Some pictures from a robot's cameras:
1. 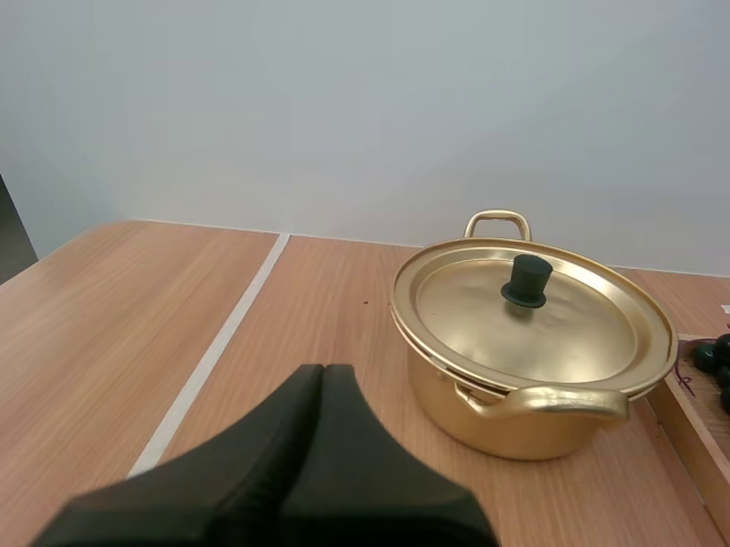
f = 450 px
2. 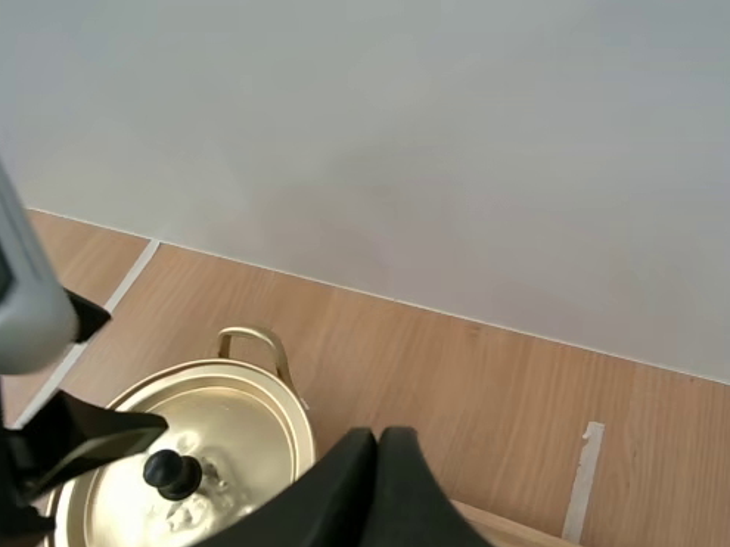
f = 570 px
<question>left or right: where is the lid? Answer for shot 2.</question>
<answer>Left.</answer>
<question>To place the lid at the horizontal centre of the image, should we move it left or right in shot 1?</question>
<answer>Left.</answer>
